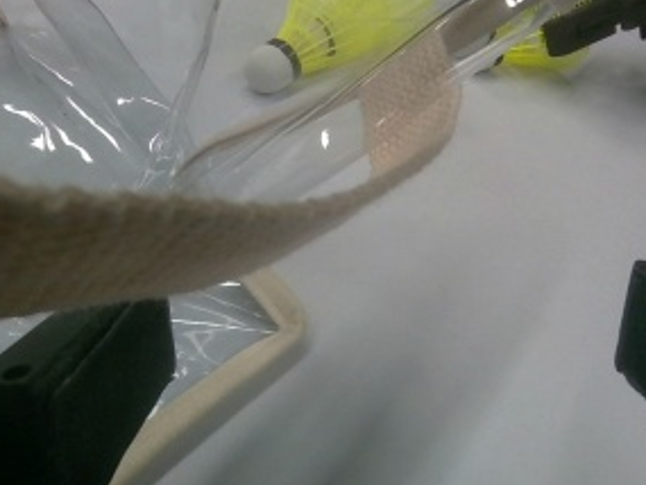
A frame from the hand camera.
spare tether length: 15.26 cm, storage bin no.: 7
**pixel (62, 375) further from lens than the beige strap at (35, 234)
(Y/N)**
Y

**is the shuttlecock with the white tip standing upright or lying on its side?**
It's lying on its side.

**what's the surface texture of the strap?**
Coarse woven fabric

**Tell me if pixel (601, 316) is nearer to the camera than 300 millimeters. (Y/N)**
Y

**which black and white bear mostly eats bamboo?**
The giant panda

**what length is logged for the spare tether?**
The spare tether is logged as 15.26 cm long.

**How far does pixel (207, 300) lie from the point of view of this shot? Tell me briefly.**
In camera coordinates, pixel (207, 300) has a depth of 169 millimeters.

**Would you say pixel (275, 273) sits under 120 millimeters away from the camera? (Y/N)**
N

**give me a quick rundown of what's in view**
A clear plastic item with beige fabric edging and a beige strap is close to the camera on a pale surface. Bright yellow shuttlecocks are behind it at the top. Dark gripper parts show at the edges of the frame.

